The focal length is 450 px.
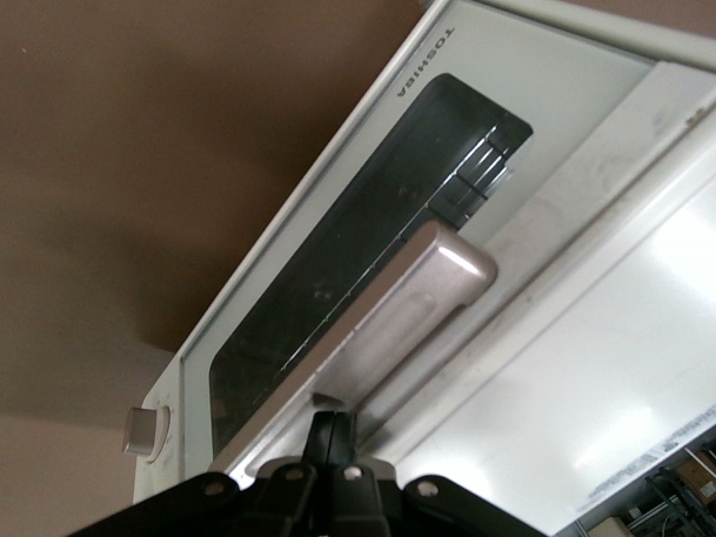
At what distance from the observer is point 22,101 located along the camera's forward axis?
9.35 inches

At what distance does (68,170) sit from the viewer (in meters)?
0.264

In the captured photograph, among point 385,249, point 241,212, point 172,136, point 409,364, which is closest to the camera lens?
point 409,364

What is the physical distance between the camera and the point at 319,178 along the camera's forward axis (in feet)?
0.924

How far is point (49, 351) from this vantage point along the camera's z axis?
13.22 inches

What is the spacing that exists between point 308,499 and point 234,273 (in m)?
0.230

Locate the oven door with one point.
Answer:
(341, 268)

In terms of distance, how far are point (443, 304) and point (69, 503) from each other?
494mm

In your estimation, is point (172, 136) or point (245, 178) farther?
point (245, 178)

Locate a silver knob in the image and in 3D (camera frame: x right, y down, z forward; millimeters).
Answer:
(146, 431), at (-140, 109, 301)

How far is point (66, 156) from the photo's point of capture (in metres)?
0.259

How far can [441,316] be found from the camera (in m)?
0.143

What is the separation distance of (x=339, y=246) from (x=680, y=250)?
14.9 cm

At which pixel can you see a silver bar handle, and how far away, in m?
(400,309), 0.138 m

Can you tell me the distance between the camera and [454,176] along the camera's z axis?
185 millimetres

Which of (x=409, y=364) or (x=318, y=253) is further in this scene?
(x=318, y=253)

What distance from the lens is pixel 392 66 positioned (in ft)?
0.848

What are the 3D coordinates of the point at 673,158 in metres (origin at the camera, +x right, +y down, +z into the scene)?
(0.083, -0.029, 0.117)

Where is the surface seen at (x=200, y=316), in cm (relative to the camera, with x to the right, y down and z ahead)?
(-12.3, 3.8, 35.8)
